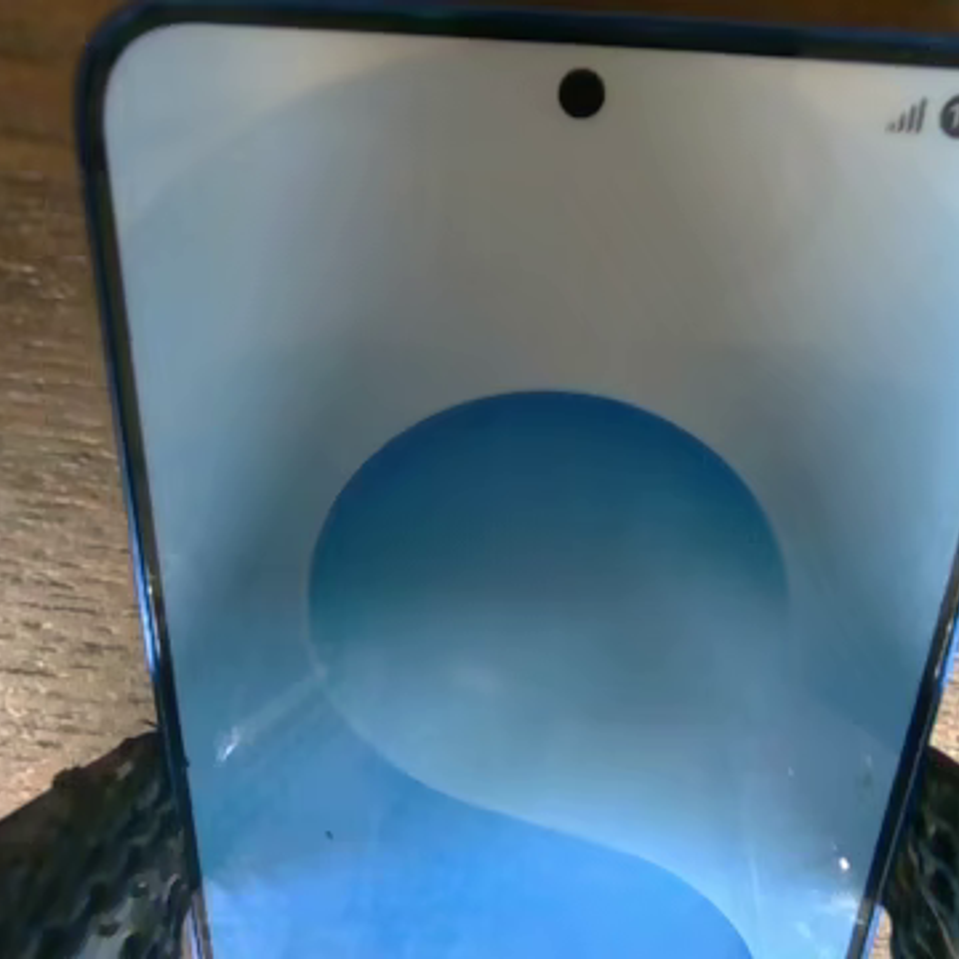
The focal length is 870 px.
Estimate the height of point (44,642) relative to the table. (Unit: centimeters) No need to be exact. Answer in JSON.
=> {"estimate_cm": 0}
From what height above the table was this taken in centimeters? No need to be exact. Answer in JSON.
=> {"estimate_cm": 8}
